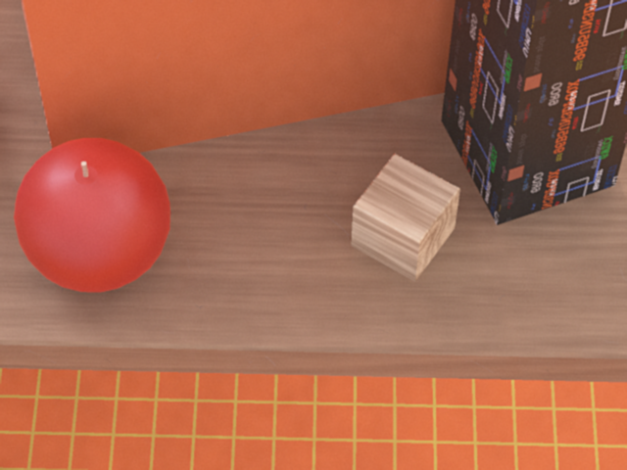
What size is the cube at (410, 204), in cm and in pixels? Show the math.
Physical size: about 5.5 cm
Opposite edges: (379, 261), (429, 172)
Size in the image = sqrt((429 - 379)^2 + (261 - 172)^2) = 102 px
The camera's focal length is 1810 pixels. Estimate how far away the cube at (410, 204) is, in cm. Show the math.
Depth = focal length * physical size / size in the image = 1810 * 5.5 / 102 = 97.6 cm
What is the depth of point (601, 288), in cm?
95.6
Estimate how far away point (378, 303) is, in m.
0.950
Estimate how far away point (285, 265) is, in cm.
96.2
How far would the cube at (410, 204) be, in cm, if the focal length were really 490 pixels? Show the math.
Depth = focal length * physical size / size in the image = 490 * 5.5 / 102 = 26.4 cm
